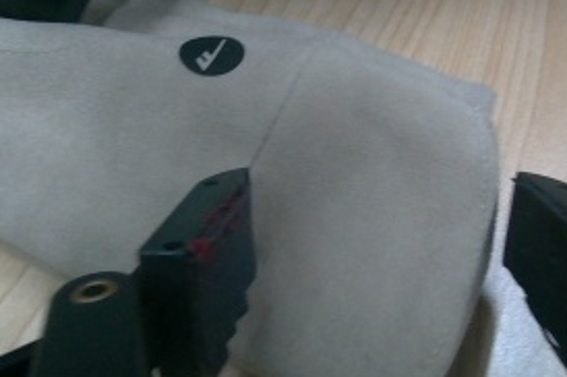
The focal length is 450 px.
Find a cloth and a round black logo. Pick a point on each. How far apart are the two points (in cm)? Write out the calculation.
Cloth: pixel (67, 131), depth ≈ 9.4 cm
Round black logo: pixel (212, 54), depth ≈ 9.7 cm
Offset across the image ≈ 3.4 cm
Depth offset = 9.7 - 9.4 = 0.3 cm
Total distance = √(offset across the image² + depth offset²) = √(3.4² + 0.3²) = 3.4 cm
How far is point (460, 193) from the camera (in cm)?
8.9
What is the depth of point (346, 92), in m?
0.094
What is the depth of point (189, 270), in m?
0.060
